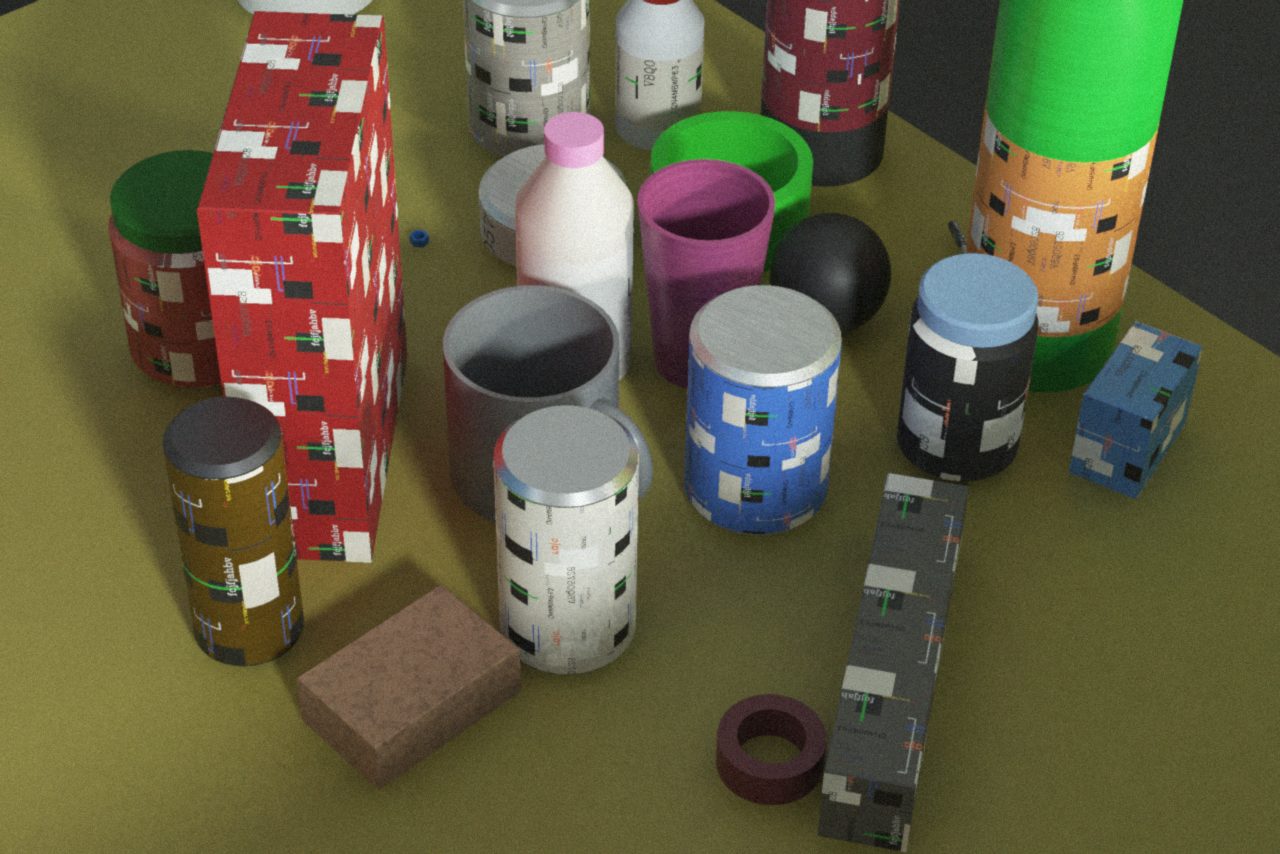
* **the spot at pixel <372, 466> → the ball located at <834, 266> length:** 28 cm
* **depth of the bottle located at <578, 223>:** 123 cm
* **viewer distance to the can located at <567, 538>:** 109 cm
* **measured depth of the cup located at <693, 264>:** 124 cm
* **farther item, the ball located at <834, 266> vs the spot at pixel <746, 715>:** The ball located at <834, 266>
